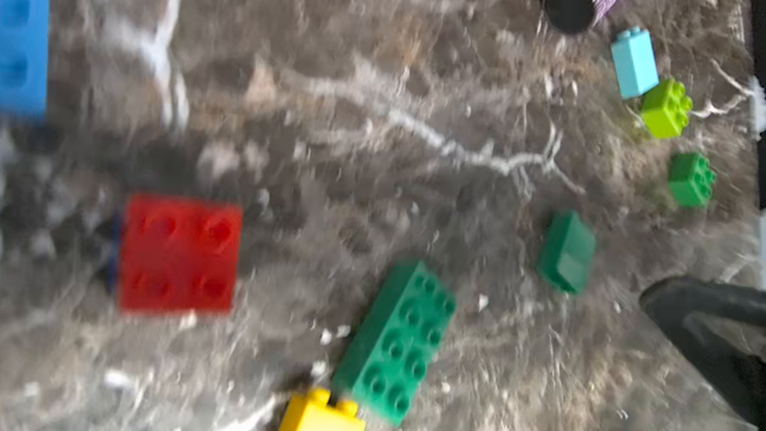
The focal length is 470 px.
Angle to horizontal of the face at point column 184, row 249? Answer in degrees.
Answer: roughly 3°
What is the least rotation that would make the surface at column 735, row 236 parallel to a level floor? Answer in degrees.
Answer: roughly 0°
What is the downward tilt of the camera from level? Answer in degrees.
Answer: roughly 55°
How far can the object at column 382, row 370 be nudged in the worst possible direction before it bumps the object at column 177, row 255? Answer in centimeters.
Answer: roughly 7 centimetres
